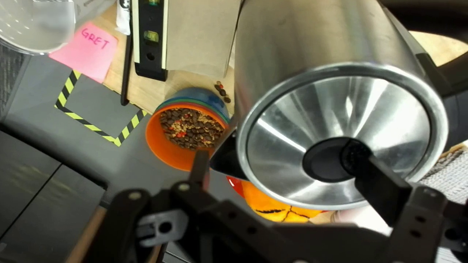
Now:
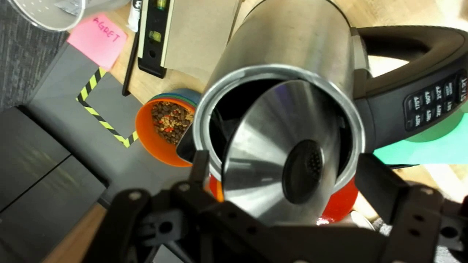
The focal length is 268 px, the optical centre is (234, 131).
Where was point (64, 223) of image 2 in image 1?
[70, 232]
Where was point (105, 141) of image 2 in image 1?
[94, 144]
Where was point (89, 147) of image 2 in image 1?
[79, 153]
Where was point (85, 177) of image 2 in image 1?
[81, 184]
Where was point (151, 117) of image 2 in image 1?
[161, 125]
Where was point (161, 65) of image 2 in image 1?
[163, 67]
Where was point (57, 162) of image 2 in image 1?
[49, 173]
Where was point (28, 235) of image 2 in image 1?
[37, 251]
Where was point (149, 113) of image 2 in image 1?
[158, 122]
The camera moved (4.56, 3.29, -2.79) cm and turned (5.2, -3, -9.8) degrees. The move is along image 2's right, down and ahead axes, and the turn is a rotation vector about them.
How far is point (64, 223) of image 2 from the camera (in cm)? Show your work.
Match in image 1: (70, 232)
Lens distortion: small
With the camera's turn undone = (70, 232) rotated by (-5.2, 3, 9.8) degrees = (67, 228)
Parallax in y = 228 - 223 = 5 px, too small to triangulate
Estimated depth ≈ 214.9 cm
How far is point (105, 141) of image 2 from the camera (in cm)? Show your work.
Match in image 1: (94, 144)
Lens distortion: small
With the camera's turn undone = (94, 144) rotated by (-5.2, 3, 9.8) degrees = (109, 145)
Parallax in x = 109 - 105 = 4 px, too small to triangulate
Estimated depth ≈ 209.3 cm
